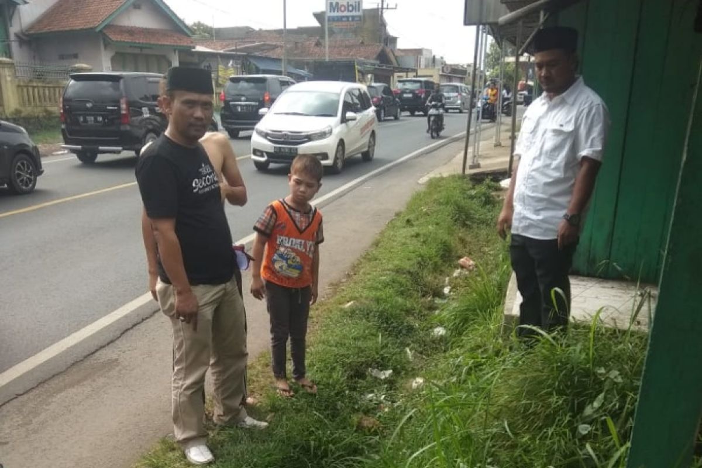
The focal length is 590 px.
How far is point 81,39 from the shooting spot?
2591cm

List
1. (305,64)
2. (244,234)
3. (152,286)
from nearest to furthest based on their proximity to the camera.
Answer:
(152,286) < (244,234) < (305,64)

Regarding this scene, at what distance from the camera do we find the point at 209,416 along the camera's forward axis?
3229 mm

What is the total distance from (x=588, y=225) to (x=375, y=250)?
242 cm

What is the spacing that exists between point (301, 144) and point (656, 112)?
761 cm

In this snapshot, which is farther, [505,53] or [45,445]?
[505,53]

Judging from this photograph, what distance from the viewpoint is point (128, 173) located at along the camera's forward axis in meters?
11.3

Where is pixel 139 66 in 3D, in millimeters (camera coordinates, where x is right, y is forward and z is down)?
(-10337, 28625, -8192)

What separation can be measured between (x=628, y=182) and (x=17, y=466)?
162 inches

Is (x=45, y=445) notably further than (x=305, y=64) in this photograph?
No

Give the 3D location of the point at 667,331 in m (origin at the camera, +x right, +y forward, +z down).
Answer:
(0.96, 1.77, 0.30)

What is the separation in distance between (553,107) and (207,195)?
5.76 feet

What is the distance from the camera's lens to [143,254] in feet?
20.5

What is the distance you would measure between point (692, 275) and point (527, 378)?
107 centimetres

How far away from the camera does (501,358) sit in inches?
119

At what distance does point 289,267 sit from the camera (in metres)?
3.25

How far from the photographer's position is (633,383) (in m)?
2.48

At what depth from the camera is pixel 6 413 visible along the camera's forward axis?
3.35 m

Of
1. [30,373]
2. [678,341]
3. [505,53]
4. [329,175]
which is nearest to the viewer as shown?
[678,341]

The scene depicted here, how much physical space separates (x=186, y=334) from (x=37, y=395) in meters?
1.49

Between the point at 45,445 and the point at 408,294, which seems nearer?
the point at 45,445

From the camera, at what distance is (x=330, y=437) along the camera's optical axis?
9.38 ft

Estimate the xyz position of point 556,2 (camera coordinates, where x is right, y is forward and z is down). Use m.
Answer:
(1.30, 3.70, -1.46)
